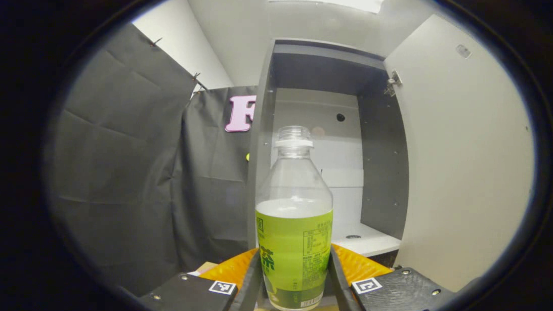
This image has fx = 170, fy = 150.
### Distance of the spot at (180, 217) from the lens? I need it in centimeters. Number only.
84.2

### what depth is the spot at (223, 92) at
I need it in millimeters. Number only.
1267

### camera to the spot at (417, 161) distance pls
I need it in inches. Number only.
10.7

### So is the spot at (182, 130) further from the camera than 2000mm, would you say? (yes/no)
No

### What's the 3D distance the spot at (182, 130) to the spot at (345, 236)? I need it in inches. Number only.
48.6

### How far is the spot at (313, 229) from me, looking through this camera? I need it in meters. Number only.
0.091

